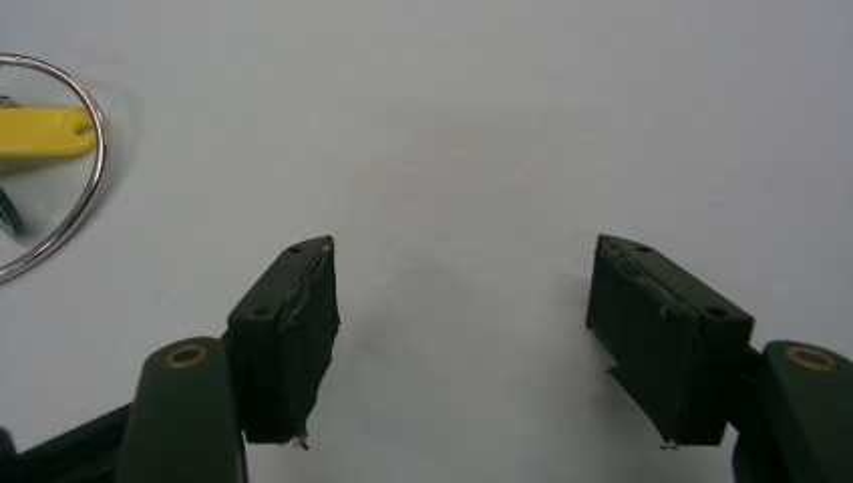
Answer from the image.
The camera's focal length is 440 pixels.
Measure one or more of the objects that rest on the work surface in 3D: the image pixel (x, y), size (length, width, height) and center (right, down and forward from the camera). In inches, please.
dark green object: [674, 343]; [1.8, 0.6, 1.4]; [1.8, 0.7, 3.6] in

